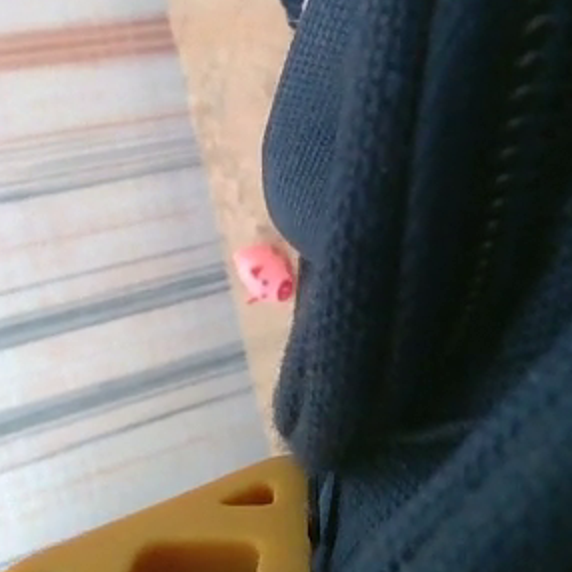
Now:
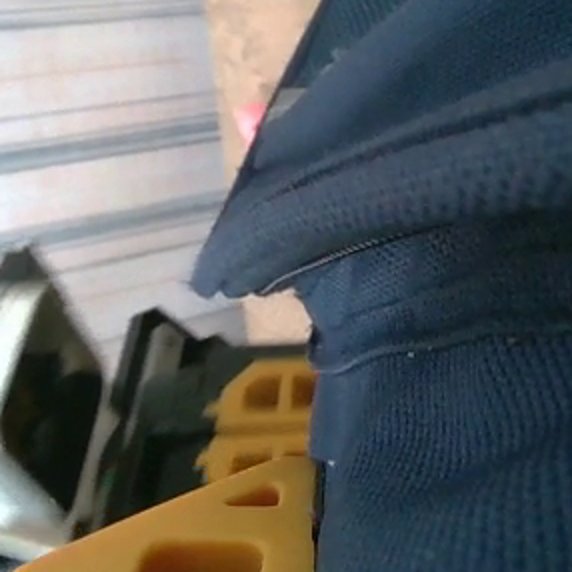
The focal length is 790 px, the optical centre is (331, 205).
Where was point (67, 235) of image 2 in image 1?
[81, 404]
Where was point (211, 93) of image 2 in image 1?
[217, 241]
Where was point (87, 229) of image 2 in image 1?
[102, 395]
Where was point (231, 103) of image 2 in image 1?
[232, 248]
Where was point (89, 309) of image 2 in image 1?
[110, 482]
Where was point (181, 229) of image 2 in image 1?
[202, 384]
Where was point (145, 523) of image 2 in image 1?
on the gripper
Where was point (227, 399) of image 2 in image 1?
out of view
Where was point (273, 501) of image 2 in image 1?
on the gripper
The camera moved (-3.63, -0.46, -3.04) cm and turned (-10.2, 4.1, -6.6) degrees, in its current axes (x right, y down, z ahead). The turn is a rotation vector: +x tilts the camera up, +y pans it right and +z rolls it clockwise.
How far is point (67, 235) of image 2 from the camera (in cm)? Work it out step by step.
Same point in image 1: (81, 404)
Lens distortion: small
With the camera's turn undone = (81, 404) rotated by (10.2, -4.1, 6.6) degrees = (11, 230)
Shift in x = 11 - 67 = -56 px
Pixels from centre = 11 - 331 = -320 px
Depth = (focal length · move right - pixels from centre · move ahead) / shift = (790 · (-3.63) - (-320) · (-3.04)) / (-56) = (-2867.7 - 972.8) / (-56) = -3840.5 / (-56) = 68.6 cm
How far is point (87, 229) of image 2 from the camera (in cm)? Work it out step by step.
Same point in image 1: (102, 395)
Lens distortion: small
With the camera's turn undone = (102, 395) rotated by (10.2, -4.1, 6.6) degrees = (33, 223)
Shift in x = 33 - 87 = -54 px
Pixels from centre = 33 - 331 = -298 px
Depth = (focal length · move right - pixels from centre · move ahead) / shift = (790 · (-3.63) - (-298) · (-3.04)) / (-54) = (-2867.7 - 905.92) / (-54) = -3773.62 / (-54) = 69.9 cm
